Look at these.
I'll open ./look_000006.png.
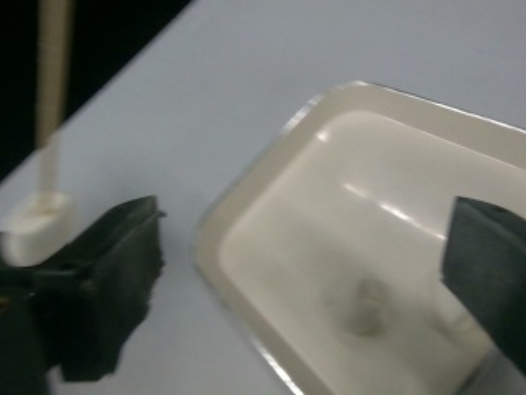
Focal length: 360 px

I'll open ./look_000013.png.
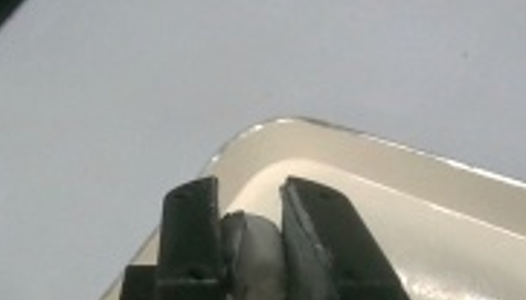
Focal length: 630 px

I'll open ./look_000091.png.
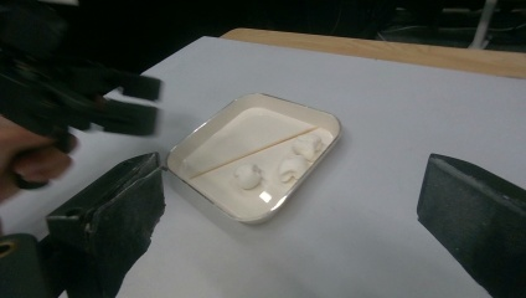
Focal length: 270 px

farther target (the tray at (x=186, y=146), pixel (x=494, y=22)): pixel (x=494, y=22)
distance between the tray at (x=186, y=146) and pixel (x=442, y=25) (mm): 1823
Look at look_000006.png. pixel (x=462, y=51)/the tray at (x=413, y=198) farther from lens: pixel (x=462, y=51)
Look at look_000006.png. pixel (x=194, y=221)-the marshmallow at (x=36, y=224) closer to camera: marshmallow at (x=36, y=224)
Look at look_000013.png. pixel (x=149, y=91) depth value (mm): 340
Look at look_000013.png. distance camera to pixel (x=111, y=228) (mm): 286
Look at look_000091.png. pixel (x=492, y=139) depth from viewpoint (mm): 238
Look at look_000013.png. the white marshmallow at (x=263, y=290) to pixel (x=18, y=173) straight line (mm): 285
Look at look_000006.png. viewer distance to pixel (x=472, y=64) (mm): 211
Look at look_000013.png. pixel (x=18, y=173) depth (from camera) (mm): 346
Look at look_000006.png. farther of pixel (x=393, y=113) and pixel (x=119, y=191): pixel (x=119, y=191)
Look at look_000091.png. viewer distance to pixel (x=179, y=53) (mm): 568
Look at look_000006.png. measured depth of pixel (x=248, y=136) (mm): 265
